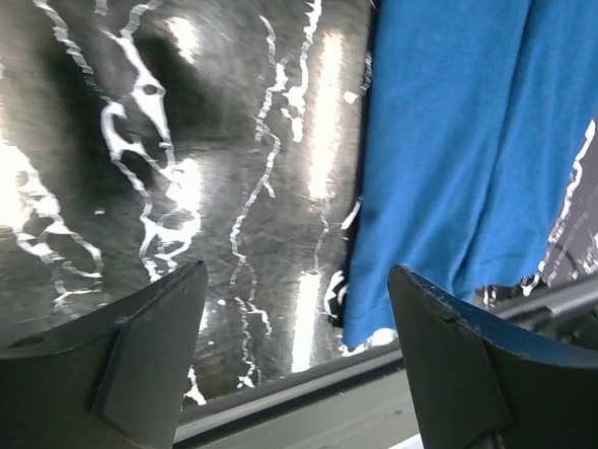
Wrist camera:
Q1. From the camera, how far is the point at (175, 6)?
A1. 151 mm

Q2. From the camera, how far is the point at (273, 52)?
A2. 175 mm

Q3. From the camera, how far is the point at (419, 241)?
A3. 263 mm

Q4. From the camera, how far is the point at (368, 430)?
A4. 374 mm

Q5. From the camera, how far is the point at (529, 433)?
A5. 62 mm

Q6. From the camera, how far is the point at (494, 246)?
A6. 311 mm

